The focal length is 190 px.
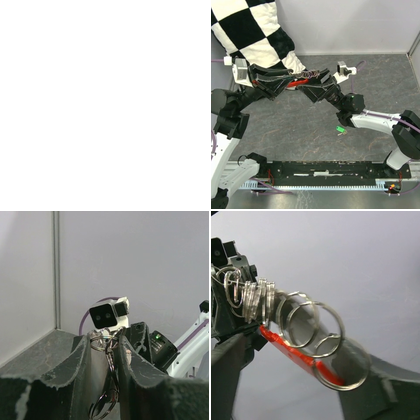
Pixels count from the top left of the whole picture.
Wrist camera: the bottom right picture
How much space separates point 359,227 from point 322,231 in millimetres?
121

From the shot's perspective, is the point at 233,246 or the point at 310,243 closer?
the point at 233,246

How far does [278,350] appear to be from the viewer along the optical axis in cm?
68.5

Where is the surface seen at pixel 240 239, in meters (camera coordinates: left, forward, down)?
(0.276, 0.663, -0.283)

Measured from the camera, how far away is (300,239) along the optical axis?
0.657 m

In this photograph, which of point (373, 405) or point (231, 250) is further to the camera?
point (231, 250)

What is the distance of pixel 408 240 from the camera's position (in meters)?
0.650

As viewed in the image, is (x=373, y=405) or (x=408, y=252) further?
(x=408, y=252)

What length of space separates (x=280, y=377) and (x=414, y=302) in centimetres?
52.6

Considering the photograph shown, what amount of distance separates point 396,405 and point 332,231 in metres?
0.668

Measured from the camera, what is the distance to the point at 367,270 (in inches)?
25.94

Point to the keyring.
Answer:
(296, 320)

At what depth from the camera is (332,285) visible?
2.181ft

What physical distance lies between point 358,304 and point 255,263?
1.293 ft

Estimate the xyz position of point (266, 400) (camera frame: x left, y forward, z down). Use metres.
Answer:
(0.189, 0.695, 0.324)

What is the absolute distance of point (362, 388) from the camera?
0.295ft

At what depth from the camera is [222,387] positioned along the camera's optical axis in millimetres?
95

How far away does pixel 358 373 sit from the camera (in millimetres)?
96
